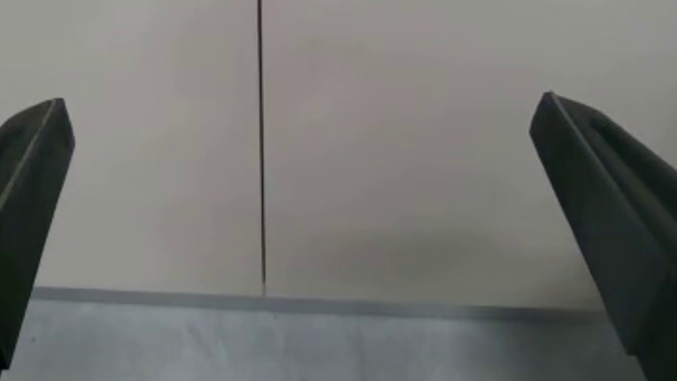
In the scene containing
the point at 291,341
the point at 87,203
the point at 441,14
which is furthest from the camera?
the point at 291,341

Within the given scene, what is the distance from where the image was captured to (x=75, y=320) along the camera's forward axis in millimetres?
747

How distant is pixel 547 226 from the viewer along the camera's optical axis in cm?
60.0

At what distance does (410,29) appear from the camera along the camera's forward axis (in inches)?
17.14

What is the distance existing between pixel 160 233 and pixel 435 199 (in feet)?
0.847

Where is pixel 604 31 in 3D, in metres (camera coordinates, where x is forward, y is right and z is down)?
(0.444, 0.179, -0.109)

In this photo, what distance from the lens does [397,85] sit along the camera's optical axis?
1.545 feet

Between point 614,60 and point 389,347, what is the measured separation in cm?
43.3

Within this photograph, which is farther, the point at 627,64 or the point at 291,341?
the point at 291,341

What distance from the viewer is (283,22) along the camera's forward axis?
42.5 centimetres

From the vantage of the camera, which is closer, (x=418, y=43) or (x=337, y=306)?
(x=418, y=43)

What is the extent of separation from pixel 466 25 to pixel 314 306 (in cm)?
44.2

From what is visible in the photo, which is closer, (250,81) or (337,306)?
(250,81)

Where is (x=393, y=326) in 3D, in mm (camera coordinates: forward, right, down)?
(788, 63, 162)

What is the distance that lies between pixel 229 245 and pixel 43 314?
31.1cm

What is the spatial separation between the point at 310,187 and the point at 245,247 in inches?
4.17

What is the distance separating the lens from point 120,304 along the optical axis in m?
0.767

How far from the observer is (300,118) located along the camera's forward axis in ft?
1.613

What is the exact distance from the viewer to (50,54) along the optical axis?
438 millimetres

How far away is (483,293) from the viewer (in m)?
0.681

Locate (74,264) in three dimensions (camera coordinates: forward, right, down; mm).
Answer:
(630, -275, 77)

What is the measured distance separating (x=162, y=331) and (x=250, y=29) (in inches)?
17.83

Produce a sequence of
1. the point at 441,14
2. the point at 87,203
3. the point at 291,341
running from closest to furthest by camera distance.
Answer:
the point at 441,14 → the point at 87,203 → the point at 291,341
